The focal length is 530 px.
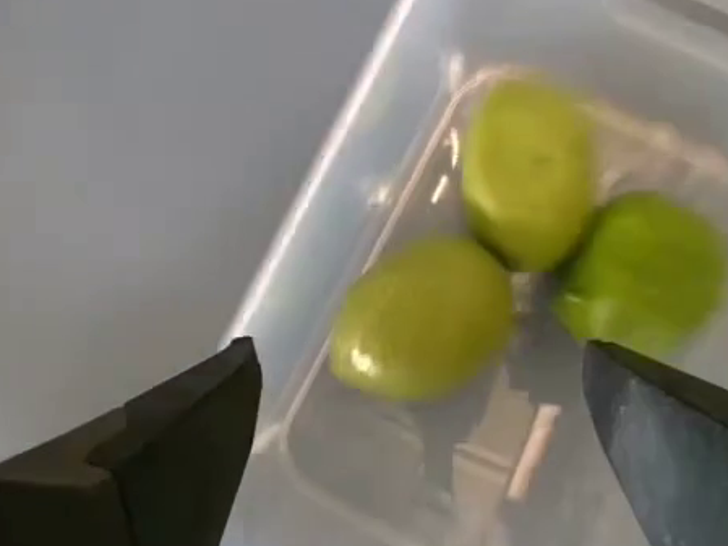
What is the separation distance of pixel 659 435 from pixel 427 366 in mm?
84

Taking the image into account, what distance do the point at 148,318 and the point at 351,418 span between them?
0.092 meters

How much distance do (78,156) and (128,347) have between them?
82 millimetres

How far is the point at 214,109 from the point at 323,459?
5.69 inches

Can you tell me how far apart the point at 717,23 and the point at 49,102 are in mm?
265

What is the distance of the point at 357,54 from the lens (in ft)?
0.669

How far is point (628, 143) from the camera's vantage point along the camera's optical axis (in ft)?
0.621

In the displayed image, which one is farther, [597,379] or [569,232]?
[569,232]

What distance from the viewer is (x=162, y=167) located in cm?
21.5

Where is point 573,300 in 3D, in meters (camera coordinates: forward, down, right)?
(0.157, 0.008, 0.063)

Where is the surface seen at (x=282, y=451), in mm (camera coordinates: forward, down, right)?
(206, 70, -31)

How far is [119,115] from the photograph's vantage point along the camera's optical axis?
0.218m

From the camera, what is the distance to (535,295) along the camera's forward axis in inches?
7.38

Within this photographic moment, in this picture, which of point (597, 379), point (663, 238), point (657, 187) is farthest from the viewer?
point (657, 187)

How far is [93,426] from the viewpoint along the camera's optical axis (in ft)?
0.229

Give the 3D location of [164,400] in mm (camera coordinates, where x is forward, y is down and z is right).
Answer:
(77, 19, -29)

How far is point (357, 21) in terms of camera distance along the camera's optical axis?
204 mm

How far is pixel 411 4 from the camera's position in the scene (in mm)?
201

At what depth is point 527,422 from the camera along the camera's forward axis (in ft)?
0.628

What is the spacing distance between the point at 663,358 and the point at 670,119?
90 millimetres

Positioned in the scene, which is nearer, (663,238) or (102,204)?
(663,238)

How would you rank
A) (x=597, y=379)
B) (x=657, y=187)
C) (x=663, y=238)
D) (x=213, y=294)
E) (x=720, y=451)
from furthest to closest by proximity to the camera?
1. (x=213, y=294)
2. (x=657, y=187)
3. (x=663, y=238)
4. (x=597, y=379)
5. (x=720, y=451)

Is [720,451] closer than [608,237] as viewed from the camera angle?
Yes
